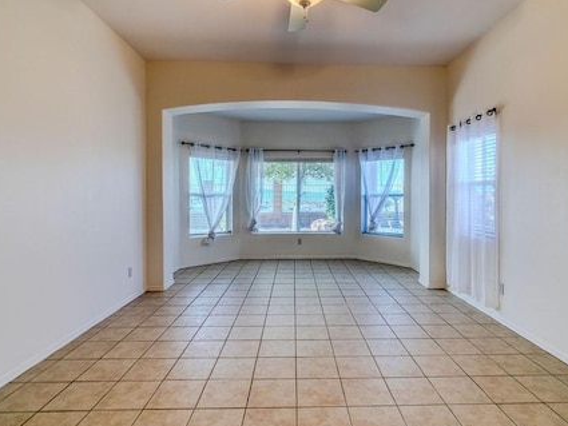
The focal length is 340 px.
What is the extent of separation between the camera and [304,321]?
10.9 feet

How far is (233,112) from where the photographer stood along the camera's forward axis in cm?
566

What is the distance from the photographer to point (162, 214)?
170 inches

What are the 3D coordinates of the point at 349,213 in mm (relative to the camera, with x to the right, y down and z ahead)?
(1287, -16, 6425)

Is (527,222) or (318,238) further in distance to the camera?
(318,238)

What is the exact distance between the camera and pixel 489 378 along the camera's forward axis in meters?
2.23

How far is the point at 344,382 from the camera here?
7.38 ft

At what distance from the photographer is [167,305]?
389cm

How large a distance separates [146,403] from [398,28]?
363cm

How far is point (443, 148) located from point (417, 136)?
1.15 metres

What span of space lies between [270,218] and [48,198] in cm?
425

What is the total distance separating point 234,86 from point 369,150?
2.95 m

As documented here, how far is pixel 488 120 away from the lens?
123 inches

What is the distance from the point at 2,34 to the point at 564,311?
13.9 feet

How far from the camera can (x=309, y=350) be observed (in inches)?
106

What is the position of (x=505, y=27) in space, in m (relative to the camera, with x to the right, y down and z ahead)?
(2.03, -1.70, 2.87)

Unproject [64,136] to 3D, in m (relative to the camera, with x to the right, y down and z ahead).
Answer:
(-1.73, -0.62, 2.77)

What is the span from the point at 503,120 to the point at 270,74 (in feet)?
8.46

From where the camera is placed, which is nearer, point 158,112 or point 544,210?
point 544,210

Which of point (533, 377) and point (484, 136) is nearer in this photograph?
point (533, 377)

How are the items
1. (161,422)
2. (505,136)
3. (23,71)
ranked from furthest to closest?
(505,136)
(23,71)
(161,422)

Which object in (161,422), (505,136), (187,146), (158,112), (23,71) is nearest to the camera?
(161,422)

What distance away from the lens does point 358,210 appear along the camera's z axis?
6419 mm
